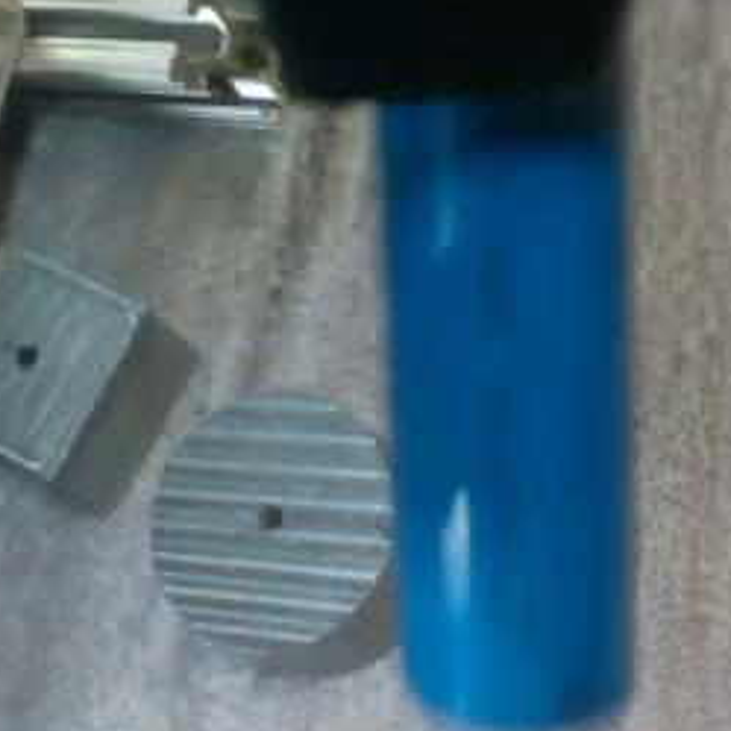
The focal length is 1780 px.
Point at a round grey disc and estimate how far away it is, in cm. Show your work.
Pixel: (271, 518)
Edges: (271, 394), (271, 670)
Span in the image = 670 - 394 = 276 px
Actual span ~ 5.0 cm
Depth = focal length * actual span / span in the image = 1780 * 5.0 / 276 = 32.2 cm
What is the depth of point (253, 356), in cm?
37.7
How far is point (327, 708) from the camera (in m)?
0.342
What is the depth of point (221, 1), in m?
0.397
